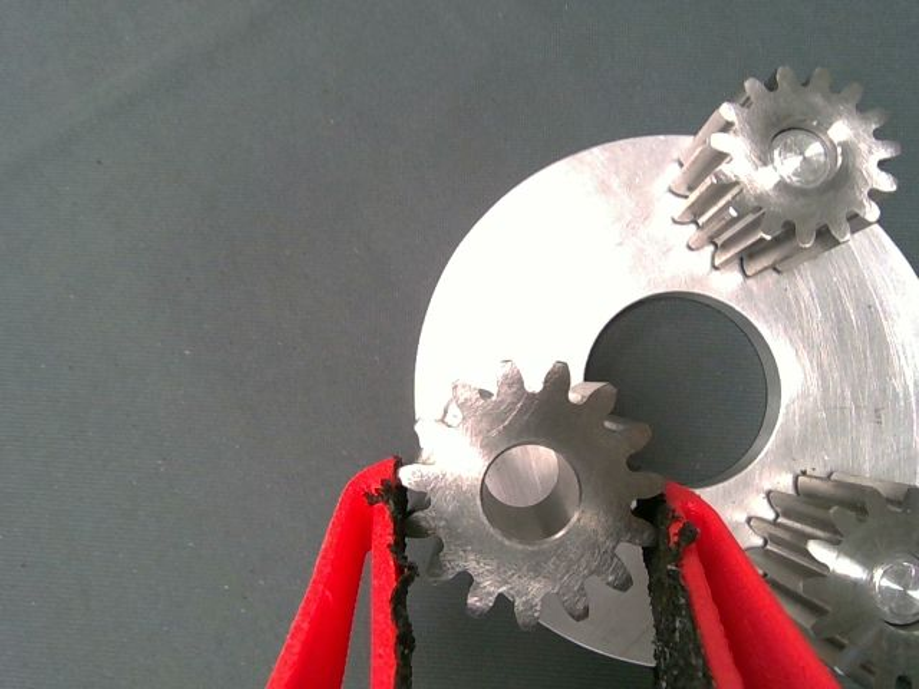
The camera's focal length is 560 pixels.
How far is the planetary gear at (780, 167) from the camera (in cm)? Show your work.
Real span ≈ 4.0 cm
Edges: (743, 91), (821, 252)
Span in the image = √((821 − 743)² + (252 − 91)²) = 179 px
Depth = focal length × real span / span in the image = 560 × 4.0 / 179 = 12.5 cm
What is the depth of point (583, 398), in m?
0.085
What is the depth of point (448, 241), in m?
0.153
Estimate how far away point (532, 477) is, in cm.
9.4
